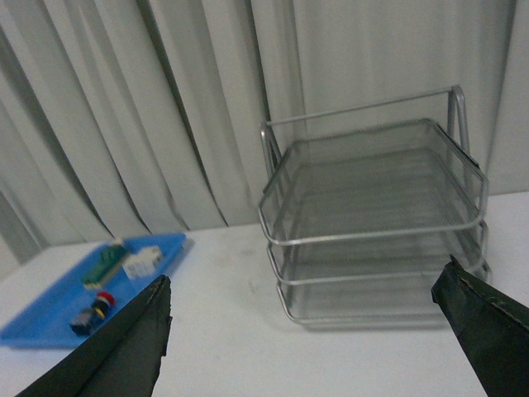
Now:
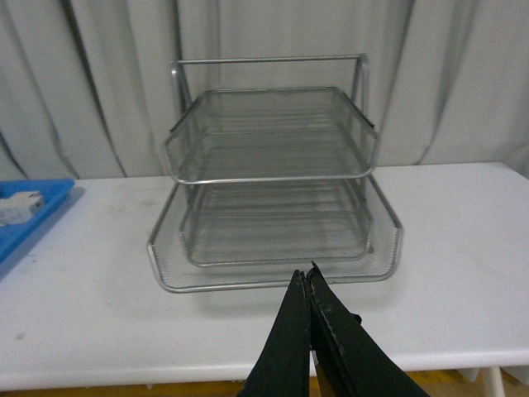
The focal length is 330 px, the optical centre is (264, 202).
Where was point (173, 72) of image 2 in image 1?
[263, 133]
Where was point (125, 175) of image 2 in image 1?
[226, 225]
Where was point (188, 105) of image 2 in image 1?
[278, 160]
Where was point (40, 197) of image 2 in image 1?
[160, 251]
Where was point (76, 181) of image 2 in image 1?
[187, 233]
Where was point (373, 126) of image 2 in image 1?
[477, 165]
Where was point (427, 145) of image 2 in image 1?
out of view
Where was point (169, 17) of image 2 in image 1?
[256, 83]
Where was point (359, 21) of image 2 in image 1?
[447, 48]
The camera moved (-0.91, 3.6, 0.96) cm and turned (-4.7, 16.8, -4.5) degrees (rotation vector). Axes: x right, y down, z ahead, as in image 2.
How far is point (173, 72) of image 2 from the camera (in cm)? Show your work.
Same point in image 1: (263, 133)
Lens distortion: small
With the camera's turn undone = (263, 133) rotated by (4.7, -16.8, 4.5) degrees = (169, 97)
Parallax in y = 97 - 72 = 25 px
Pixels from centre = 97 - 202 = -105 px
Depth = (focal length * move down - pixels from centre * move ahead) / parallax = (330 * 3.6 - (-105) * 0.96) / 25 = (1188 - (-100.8)) / 25 = 1288.8 / 25 = 51.6 cm
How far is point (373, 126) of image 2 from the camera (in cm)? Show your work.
Same point in image 1: (477, 165)
Lens distortion: small
With the camera's turn undone = (477, 165) rotated by (4.7, -16.8, 4.5) degrees = (363, 155)
Parallax in y = 155 - 126 = 29 px
Pixels from centre = 155 - 202 = -47 px
Depth = (focal length * move down - pixels from centre * move ahead) / parallax = (330 * 3.6 - (-47) * 0.96) / 29 = (1188 - (-45.12)) / 29 = 1233.12 / 29 = 42.5 cm
